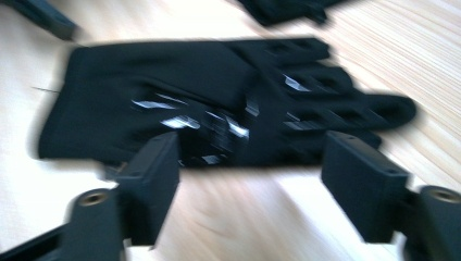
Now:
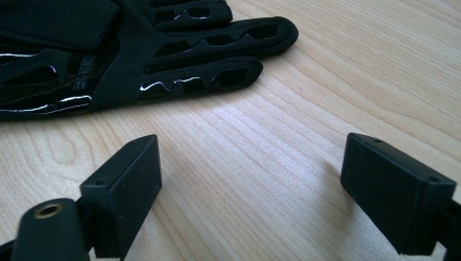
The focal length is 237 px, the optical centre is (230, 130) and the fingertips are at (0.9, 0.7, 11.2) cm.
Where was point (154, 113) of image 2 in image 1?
[279, 175]
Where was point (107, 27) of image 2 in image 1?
[240, 87]
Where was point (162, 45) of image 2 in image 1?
[292, 110]
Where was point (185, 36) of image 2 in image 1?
[312, 104]
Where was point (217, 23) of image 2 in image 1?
[341, 94]
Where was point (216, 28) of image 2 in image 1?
[340, 100]
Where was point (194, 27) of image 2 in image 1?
[320, 96]
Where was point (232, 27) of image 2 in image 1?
[354, 100]
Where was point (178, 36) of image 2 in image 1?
[306, 103]
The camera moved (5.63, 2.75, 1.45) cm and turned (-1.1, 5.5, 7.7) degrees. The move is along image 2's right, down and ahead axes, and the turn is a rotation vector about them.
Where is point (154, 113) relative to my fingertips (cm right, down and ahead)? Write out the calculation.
Match in image 1: (279, 175)
Lens distortion: small
With the camera's turn undone = (279, 175) rotated by (1.1, -5.5, -7.7) degrees = (261, 164)
Disparity in x = 261 - 154 = 107 px
Pixels from centre = 261 - 230 = 31 px
Depth = (focal length · move right - pixels from centre · move ahead) / disparity = (237 · 5.63 - 31 · 1.45) / 107 = (1334.31 - 44.95) / 107 = 1289.36 / 107 = 12.1 cm
Right of the camera = (x - centre x) · depth / focal length = (154 - 230) · 12.1 / 237 = -3.9 cm
Down from the camera = (y - centre y) · depth / focal length = (113 - 130) · 12.1 / 237 = -0.9 cm
Offset = (right, down, depth) - fingertips = (-3.9, -0.9, 12.1) - (0.9, 0.7, 11.2) = (-4.8, -1.6, 0.9) cm
If I closed now, would that point be between the fingertips? maybe
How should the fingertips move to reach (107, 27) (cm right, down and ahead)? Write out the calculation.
Match in image 1: (240, 87)
Lens distortion: small
With the camera's turn undone = (240, 87) rotated by (1.1, -5.5, -7.7) degrees = (211, 83)
Disparity in x = 211 - 107 = 104 px
Pixels from centre = 211 - 230 = -19 px
Depth = (focal length · move right - pixels from centre · move ahead) / disparity = (237 · 5.63 - (-19) · 1.45) / 104 = (1334.31 - (-27.55)) / 104 = 1361.86 / 104 = 13.1 cm
Right of the camera = (x - centre x) · depth / focal length = (107 - 230) · 13.1 / 237 = -6.8 cm
Down from the camera = (y - centre y) · depth / focal length = (27 - 130) · 13.1 / 237 = -5.7 cm
Offset = (right, down, depth) - fingertips = (-6.8, -5.7, 13.1) - (0.9, 0.7, 11.2) = (-7.7, -6.4, 1.9) cm
If I closed now, would that point be between the fingertips? no
